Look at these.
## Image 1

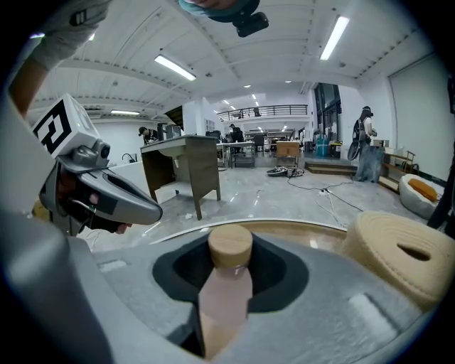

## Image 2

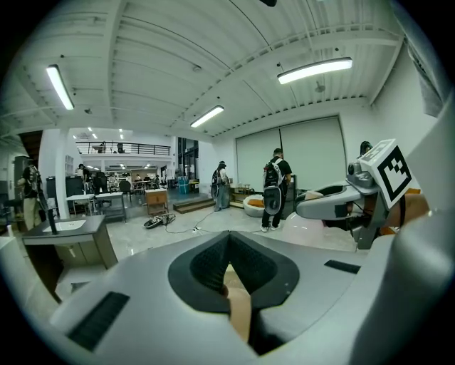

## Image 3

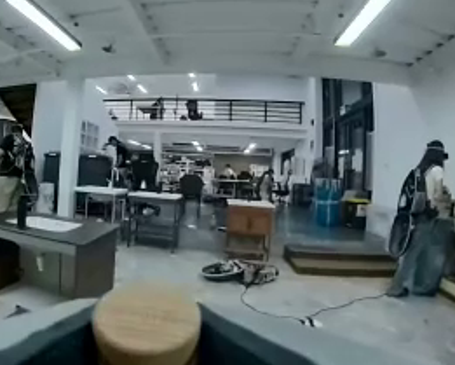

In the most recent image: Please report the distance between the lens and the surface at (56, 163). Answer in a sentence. The depth of the surface at (56, 163) is 4.05 m.
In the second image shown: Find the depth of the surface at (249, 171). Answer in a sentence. Along the camera's viewing axis, the surface at (249, 171) is 4.02 m out.
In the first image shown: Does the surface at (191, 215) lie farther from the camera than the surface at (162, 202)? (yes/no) no
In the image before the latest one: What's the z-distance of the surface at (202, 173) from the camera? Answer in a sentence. From the look of it, the surface at (202, 173) is 5.67 m from the camera.
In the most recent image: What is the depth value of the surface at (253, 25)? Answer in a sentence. The surface at (253, 25) is at a depth of 3.05 m.
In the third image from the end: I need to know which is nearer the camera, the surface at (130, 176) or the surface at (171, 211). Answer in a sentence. Of the surface at (171, 211) and the surface at (130, 176), the one nearer the lens is the surface at (171, 211).
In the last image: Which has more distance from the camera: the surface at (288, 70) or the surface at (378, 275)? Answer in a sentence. Given the surface at (378, 275) and the surface at (288, 70), the farther one from the lens is the surface at (288, 70).
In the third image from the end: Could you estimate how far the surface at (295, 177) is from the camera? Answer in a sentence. The surface at (295, 177) appears at a camera distance of 2.07 m.
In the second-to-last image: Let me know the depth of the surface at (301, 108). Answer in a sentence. The distance from the camera to the surface at (301, 108) is 2.33 m.
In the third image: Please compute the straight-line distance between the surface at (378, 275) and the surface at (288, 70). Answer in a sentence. The straight-line distance between the surface at (378, 275) and the surface at (288, 70) is 3.07 m.
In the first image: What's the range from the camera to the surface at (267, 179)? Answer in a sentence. From the look of it, the surface at (267, 179) is 2.15 m from the camera.
